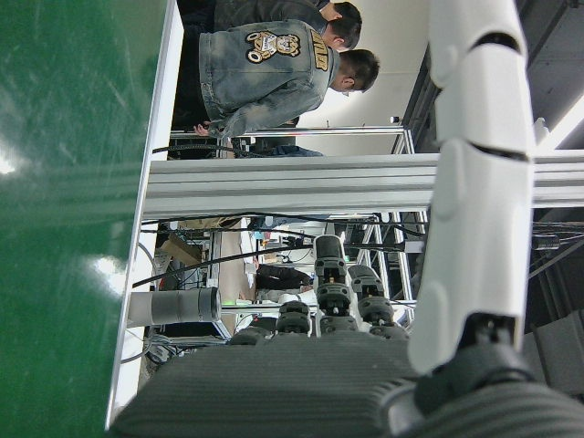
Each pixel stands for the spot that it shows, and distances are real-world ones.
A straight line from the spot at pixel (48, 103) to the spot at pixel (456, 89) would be 6 inches long.
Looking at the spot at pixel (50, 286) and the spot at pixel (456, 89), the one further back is the spot at pixel (50, 286).
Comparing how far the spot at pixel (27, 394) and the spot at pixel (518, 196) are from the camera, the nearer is the spot at pixel (518, 196).
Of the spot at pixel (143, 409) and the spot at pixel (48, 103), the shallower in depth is the spot at pixel (143, 409).
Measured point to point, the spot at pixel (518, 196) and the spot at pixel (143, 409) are 3 inches apart.
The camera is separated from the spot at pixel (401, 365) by 3 inches.
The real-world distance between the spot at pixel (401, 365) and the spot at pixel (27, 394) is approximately 6 inches.
